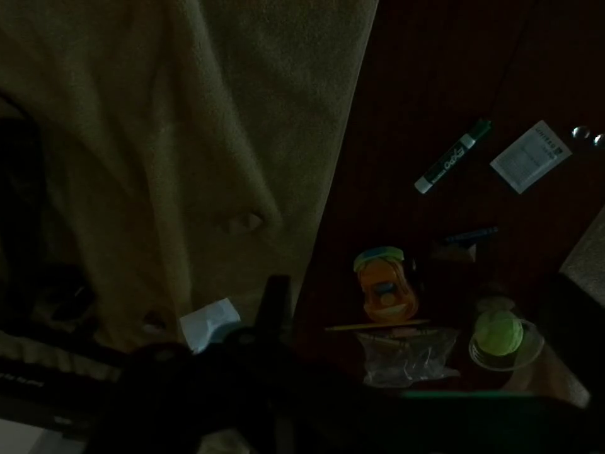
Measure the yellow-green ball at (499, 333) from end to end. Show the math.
Actual size ≈ 6.2 cm
Edges: (474, 333), (523, 333)
Apparent size = 523 − 474 = 49 px
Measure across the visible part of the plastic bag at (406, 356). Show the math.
Actual size ≈ 13.7 cm
Edges: (365, 362), (451, 351)
Apparent size = √((451 − 365)² + (362 − 351)²) = 87 px
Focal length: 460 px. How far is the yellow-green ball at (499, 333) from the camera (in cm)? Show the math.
Depth = focal length × actual size ÷ apparent size = 460 × 6.2 ÷ 49 = 58.2 cm
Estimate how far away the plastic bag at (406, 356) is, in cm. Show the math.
Depth = focal length × actual size ÷ apparent size = 460 × 13.7 ÷ 87 = 72.4 cm
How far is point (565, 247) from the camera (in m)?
0.65
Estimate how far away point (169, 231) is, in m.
0.65
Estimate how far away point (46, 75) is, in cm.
57.6
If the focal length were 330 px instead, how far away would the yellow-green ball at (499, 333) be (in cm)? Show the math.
Depth = focal length × actual size ÷ apparent size = 330 × 6.2 ÷ 49 = 41.8 cm
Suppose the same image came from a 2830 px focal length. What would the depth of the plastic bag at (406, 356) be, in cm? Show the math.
Depth = focal length × actual size ÷ apparent size = 2830 × 13.7 ÷ 87 = 445.6 cm
